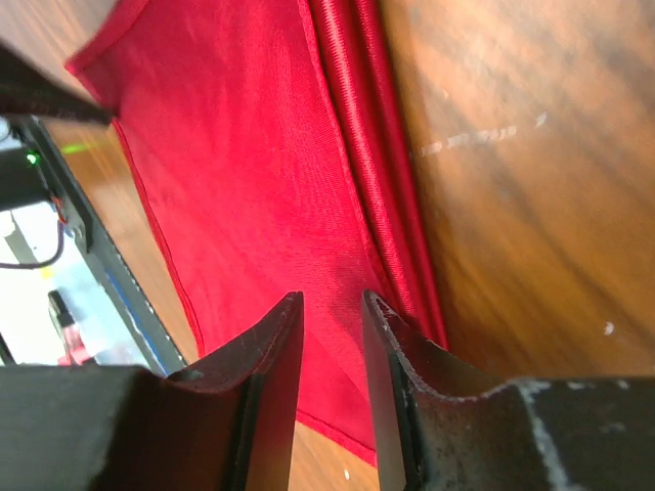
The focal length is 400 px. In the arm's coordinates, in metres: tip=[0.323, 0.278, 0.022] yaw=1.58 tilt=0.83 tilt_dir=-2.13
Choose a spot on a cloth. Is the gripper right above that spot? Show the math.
Cloth: at (258, 127)
Where the gripper would land: (348, 290)
Offset right in the image ≈ -0.049 m
Offset up in the image ≈ 0.055 m
Image right, in the arm's axes = (cos(yaw), sin(yaw)) = (cos(1.58), sin(1.58)) = (-0.009, 1.000)
Image up, in the arm's axes = (-sin(yaw), cos(yaw)) = (-1.000, -0.009)
Move = offset right × image right + offset up × image up = -0.049 × (-0.009, 1.000) + 0.055 × (-1.000, -0.009) = (-0.055, -0.049) m
Goal = tip + move = (0.323, 0.278) + (-0.055, -0.049) = (0.268, 0.229) m
Distance to move = √((-0.055)² + (-0.049)²) = 0.074 m
Lined up (within 0.02 m)? 0.074 ≥ 0.02, so no
